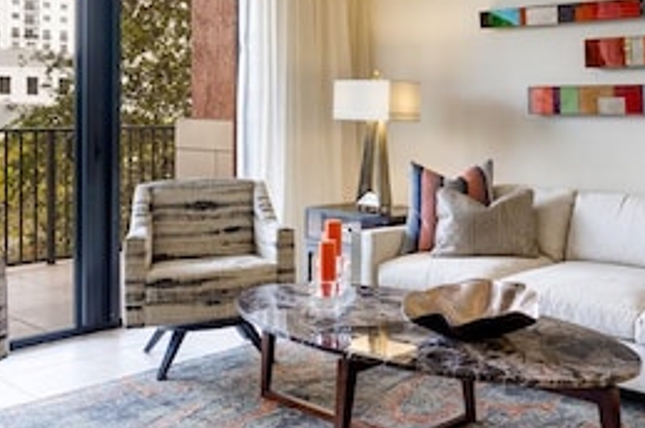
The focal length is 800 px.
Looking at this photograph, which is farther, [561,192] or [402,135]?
[402,135]

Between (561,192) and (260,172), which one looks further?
(260,172)

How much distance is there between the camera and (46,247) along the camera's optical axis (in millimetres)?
4487

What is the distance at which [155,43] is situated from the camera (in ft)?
14.6

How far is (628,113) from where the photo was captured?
3.83m

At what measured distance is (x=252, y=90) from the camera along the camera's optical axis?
462 centimetres

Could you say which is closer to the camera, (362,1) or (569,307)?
(569,307)

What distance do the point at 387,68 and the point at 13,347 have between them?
260cm

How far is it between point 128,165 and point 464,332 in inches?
101

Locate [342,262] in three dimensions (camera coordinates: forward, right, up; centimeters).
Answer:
(315, 9, -18)

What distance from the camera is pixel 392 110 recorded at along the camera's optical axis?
4.51 metres

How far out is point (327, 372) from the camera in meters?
3.60

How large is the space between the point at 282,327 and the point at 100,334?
1.93 m

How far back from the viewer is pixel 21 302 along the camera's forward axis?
4.46 meters

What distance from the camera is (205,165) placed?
4745mm

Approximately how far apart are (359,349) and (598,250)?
172cm

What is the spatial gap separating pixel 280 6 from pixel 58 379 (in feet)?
7.51

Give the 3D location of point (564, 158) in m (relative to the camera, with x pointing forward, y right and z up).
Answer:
(4.16, 1.29, 0.30)

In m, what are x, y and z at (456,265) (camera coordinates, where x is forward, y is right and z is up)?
(3.66, 0.62, -0.23)

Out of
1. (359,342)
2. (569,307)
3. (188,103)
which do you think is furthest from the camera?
(188,103)

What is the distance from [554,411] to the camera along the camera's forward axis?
305 centimetres

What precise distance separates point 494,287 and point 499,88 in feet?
6.18

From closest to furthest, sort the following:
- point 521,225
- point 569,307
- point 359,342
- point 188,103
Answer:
1. point 359,342
2. point 569,307
3. point 521,225
4. point 188,103
